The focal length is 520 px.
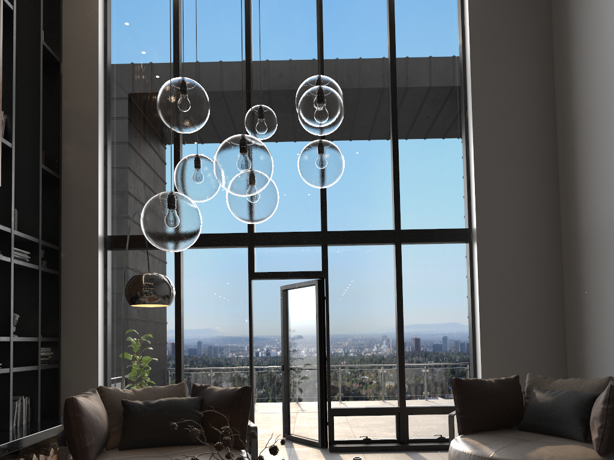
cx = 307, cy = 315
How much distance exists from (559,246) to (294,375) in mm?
3448

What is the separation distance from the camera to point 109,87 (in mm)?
6279

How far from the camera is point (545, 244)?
5.92 metres

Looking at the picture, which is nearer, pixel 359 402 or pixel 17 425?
pixel 17 425

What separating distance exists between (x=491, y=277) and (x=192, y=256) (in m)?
3.45

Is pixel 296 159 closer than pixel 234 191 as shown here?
No

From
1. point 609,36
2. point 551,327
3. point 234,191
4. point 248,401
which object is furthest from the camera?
point 551,327

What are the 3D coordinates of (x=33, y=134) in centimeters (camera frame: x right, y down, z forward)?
(-287, -191, 552)

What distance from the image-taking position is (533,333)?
19.3ft

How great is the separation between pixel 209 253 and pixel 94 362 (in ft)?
5.87

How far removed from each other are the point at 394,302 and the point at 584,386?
7.46 ft

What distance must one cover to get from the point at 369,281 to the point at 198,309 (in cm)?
204

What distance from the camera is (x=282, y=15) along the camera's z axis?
20.8 ft

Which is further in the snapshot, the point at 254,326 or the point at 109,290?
the point at 254,326

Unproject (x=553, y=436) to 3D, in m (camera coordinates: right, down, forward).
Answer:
(2.03, 1.00, 4.33)

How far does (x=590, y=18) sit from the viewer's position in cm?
523

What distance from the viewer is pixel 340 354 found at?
20.2ft

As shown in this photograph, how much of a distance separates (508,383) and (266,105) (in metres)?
4.19

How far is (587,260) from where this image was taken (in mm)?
5383

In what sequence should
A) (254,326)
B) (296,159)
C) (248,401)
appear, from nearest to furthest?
(248,401) → (296,159) → (254,326)

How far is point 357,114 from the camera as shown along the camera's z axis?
6284mm

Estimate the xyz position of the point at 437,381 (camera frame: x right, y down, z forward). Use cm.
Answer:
(152, 77, 612)

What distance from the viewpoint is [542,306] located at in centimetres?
588
